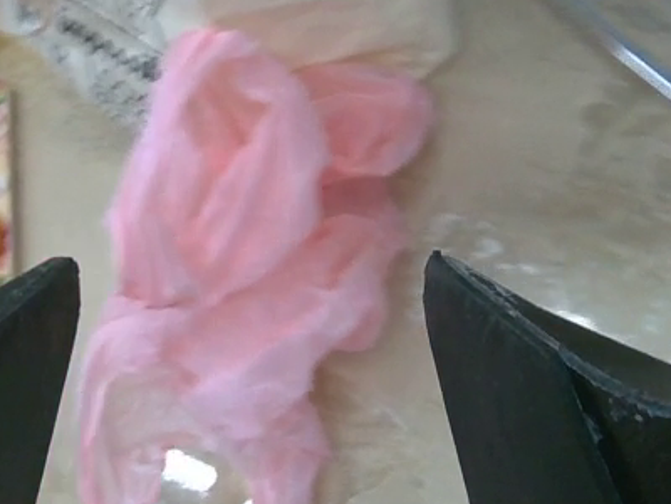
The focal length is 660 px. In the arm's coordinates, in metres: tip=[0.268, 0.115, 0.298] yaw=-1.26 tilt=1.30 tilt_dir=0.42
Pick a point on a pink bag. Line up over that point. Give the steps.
Pink bag: at (259, 231)
Spot straight below the gripper: (436, 388)
Gap right in the picture ≈ -0.046 m
Gap up in the picture ≈ 0.053 m
Picture right, in the arm's axes = (cos(yaw), sin(yaw)) = (cos(-1.26), sin(-1.26)) = (0.306, -0.952)
Picture up, in the arm's axes = (-sin(yaw), cos(yaw)) = (0.952, 0.306)
Move = gap right · picture right + gap up · picture up = -0.046 · (0.306, -0.952) + 0.053 · (0.952, 0.306) = (0.036, 0.060) m
New position = tip + move = (0.268, 0.115) + (0.036, 0.060) = (0.304, 0.175) m
Length of the move = √(0.036² + 0.060²) = 0.070 m
Lined up before moving (within 0.02 m)? 0.070 ≥ 0.02, so no
